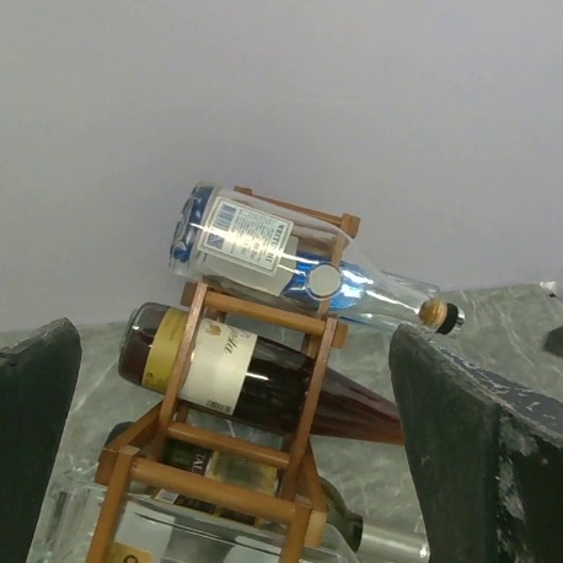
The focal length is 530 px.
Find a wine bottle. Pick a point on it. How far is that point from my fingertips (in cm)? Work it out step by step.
Where the fingertips would meet: at (232, 333), depth ≈ 14.9 cm
Wine bottle: at (250, 246), depth ≈ 43.3 cm
Forward = object depth − fingertip depth = 43.3 − 14.9 = 28.4 cm
Right of the fingertips ≈ 0.3 cm
Down from the fingertips ≈ -3.8 cm
Straight-line distance = √(forward² + right² + down²) = √(28.4² + 0.3² + (-3.8)²) = 28.7 cm
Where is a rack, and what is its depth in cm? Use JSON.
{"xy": [296, 508], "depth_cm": 28.9}
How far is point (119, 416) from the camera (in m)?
0.58
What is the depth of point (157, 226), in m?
0.62
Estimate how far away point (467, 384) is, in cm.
10.0
